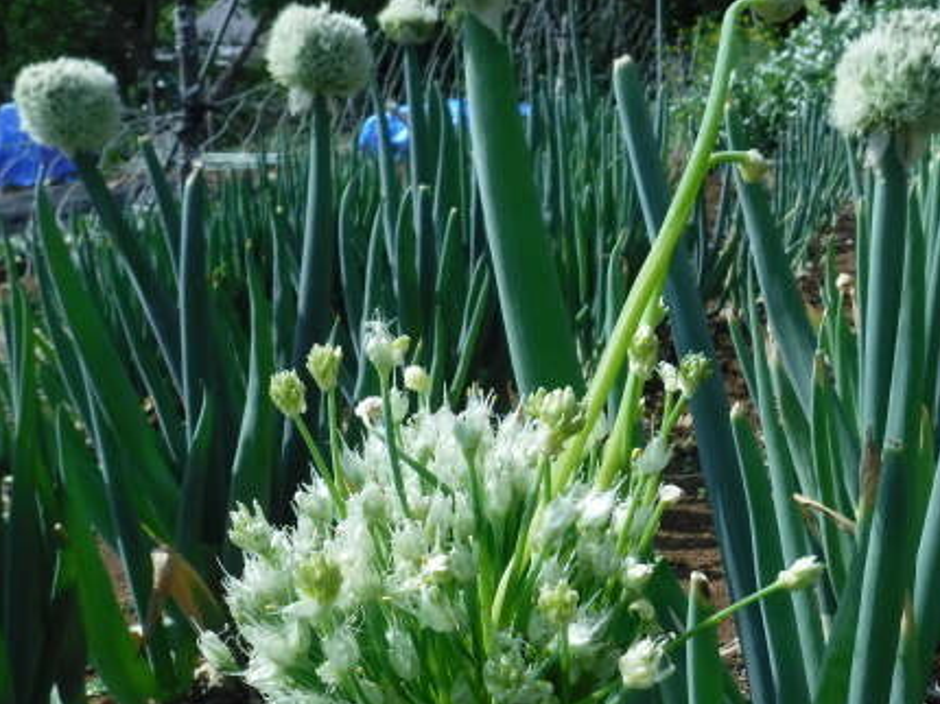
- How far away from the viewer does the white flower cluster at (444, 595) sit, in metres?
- 0.311 m
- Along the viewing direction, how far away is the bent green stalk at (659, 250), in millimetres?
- 329 mm
